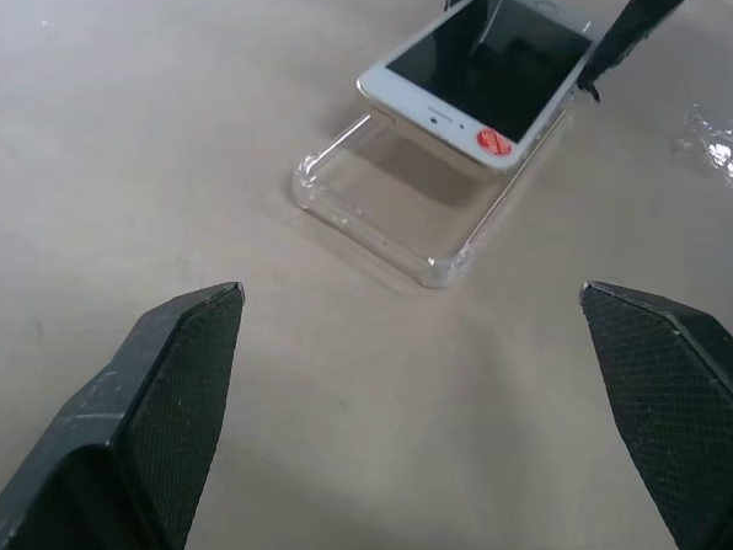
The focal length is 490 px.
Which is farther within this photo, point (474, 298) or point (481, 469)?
point (474, 298)

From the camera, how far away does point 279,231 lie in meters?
0.142

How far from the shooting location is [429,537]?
10.0 centimetres

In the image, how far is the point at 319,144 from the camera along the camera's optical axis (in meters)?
0.165

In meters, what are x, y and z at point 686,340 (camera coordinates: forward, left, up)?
(0.068, -0.046, -0.009)

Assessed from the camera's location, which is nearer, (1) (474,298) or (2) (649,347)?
(2) (649,347)

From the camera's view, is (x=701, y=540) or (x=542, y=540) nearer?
(x=701, y=540)

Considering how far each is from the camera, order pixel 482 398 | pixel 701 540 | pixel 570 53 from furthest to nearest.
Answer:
pixel 570 53 > pixel 482 398 > pixel 701 540

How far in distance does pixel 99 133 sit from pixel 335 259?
0.083m

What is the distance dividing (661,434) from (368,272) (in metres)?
0.084

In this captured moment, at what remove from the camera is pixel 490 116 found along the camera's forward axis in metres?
0.157

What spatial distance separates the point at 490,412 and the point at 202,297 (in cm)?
7.5

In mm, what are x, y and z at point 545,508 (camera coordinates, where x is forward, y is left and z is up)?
(106, -40, -52)

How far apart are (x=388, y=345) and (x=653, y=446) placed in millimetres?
66

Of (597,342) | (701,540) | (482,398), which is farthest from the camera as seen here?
(482,398)

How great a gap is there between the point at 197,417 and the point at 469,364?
0.246 ft

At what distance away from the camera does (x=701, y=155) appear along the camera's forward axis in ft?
0.663

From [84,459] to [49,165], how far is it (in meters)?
0.114

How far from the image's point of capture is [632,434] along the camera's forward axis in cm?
8.2

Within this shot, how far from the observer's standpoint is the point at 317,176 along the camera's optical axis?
0.511ft

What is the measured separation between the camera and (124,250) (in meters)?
0.126

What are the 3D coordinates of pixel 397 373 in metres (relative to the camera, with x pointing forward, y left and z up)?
(0.122, -0.008, -0.025)

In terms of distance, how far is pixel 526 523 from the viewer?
10.4 centimetres
